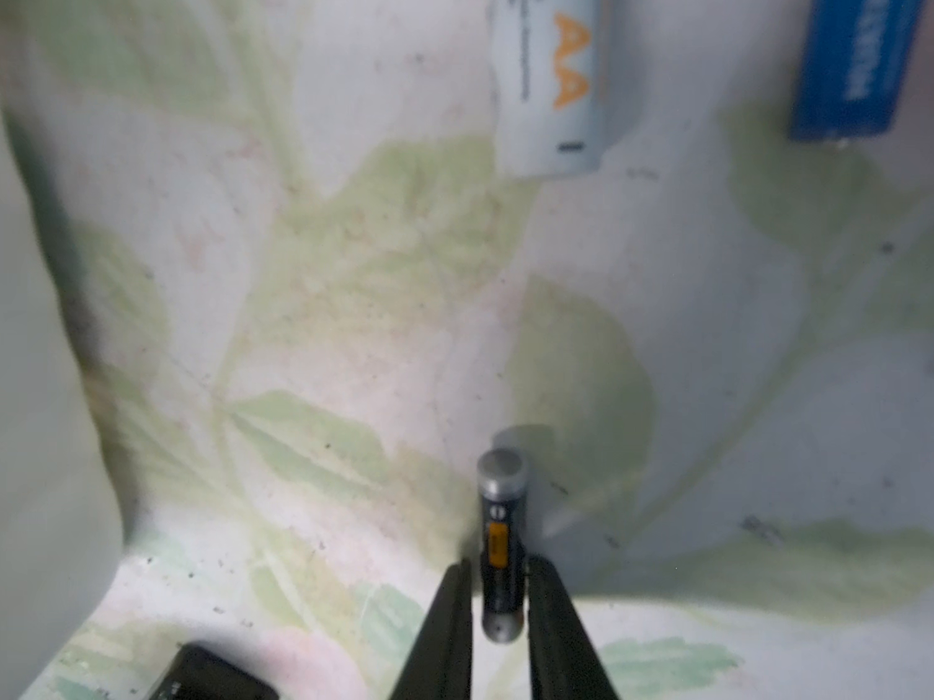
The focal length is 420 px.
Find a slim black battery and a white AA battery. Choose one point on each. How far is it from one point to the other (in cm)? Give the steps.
Slim black battery: at (503, 536), depth ≈ 8.0 cm
White AA battery: at (549, 85), depth ≈ 4.7 cm
Difference in the image plane ≈ 6.2 cm
Depth difference = 8.0 − 4.7 = 3.3 cm
Distance = √(difference in the image plane² + depth difference²) = √(6.2² + 3.3²) = 7.0 cm
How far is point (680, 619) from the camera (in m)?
0.092
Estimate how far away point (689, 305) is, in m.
0.066
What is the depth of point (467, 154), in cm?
6.2
